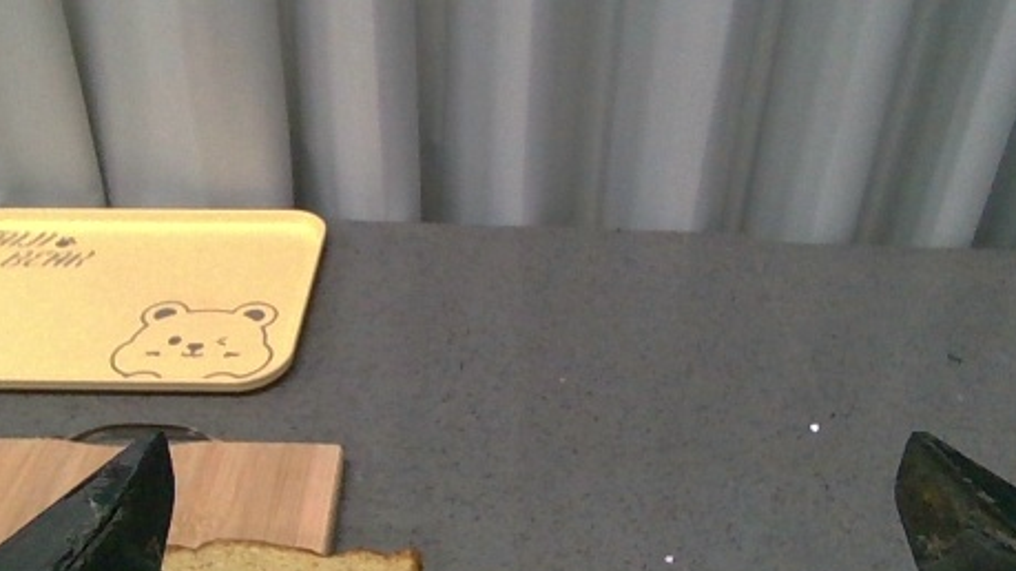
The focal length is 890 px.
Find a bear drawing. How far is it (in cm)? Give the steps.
Pixel: (184, 344)
Opposite edges: (129, 340), (266, 340)
Size in pixels = 266 - 129 = 137 px
Actual size: about 9.3 cm
Depth = focal length * actual size / size in pixels = 890 * 9.3 / 137 = 60.4 cm
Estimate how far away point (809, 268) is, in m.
0.693
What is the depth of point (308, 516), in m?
0.445
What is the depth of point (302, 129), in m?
0.731
